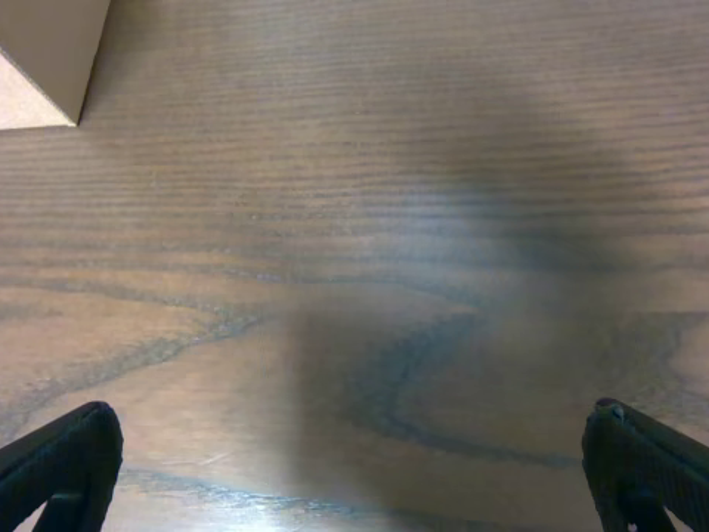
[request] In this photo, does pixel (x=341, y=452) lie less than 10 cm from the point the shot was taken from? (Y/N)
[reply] N
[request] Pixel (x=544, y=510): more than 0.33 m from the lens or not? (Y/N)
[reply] N
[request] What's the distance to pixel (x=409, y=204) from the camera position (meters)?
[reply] 0.199 m
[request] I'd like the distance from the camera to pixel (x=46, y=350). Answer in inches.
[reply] 7.4 in
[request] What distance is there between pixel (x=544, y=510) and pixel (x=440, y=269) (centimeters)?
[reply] 8.9 cm
